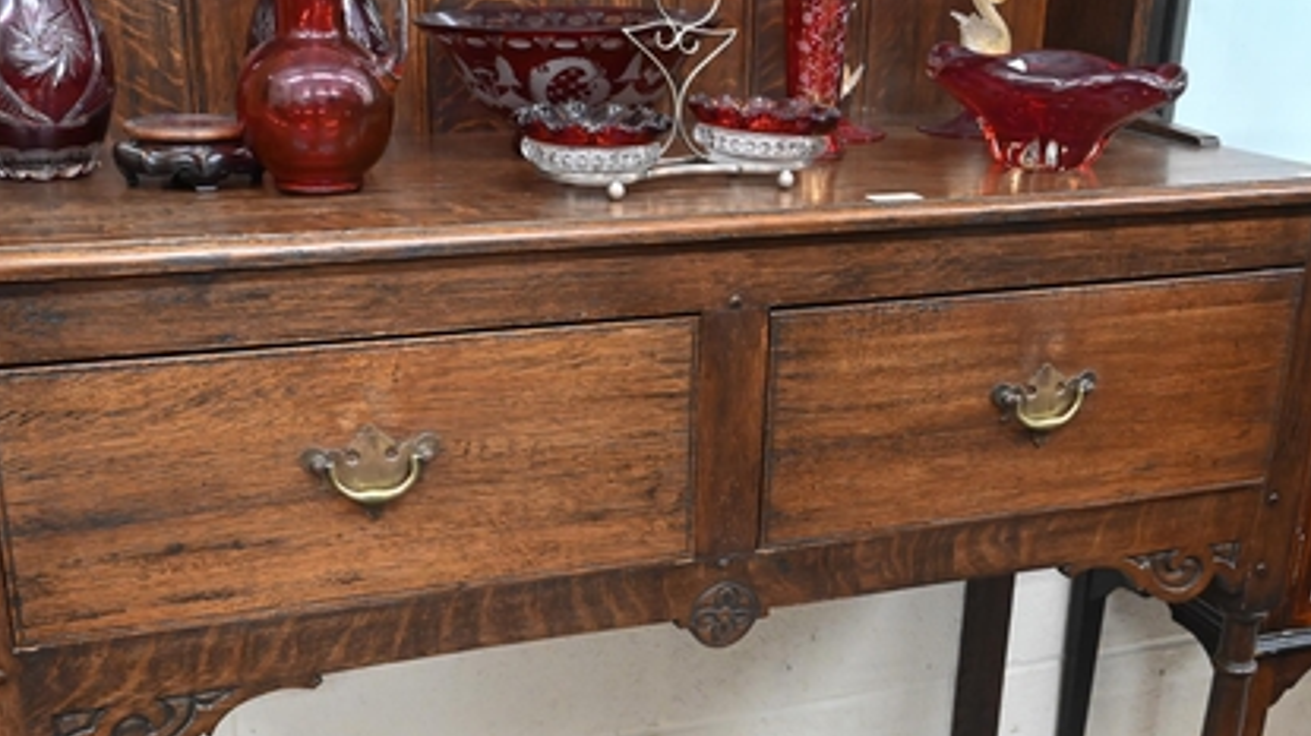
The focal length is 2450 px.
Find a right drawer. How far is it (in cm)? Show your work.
Location: (968, 450)
Opposite edges: (766, 450), (1284, 361)
Size in pixels = sqrt((1284 - 766)^2 + (450 - 361)^2) = 526 px
Physical size ≈ 41.3 cm
Depth = focal length * physical size / size in pixels = 2450 * 41.3 / 526 = 192.4 cm
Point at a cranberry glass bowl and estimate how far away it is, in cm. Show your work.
Location: (548, 55)
Opposite edges: (415, 23), (658, 71)
Size in pixels = sqrt((658 - 415)^2 + (71 - 23)^2) = 248 px
Physical size ≈ 20.2 cm
Depth = focal length * physical size / size in pixels = 2450 * 20.2 / 248 = 199.6 cm
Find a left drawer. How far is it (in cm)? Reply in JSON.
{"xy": [282, 529], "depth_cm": 175.3}
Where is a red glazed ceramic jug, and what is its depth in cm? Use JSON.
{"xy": [317, 83], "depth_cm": 176.1}
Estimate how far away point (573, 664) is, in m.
2.481
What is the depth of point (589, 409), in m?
1.799
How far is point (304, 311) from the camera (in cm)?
170.8
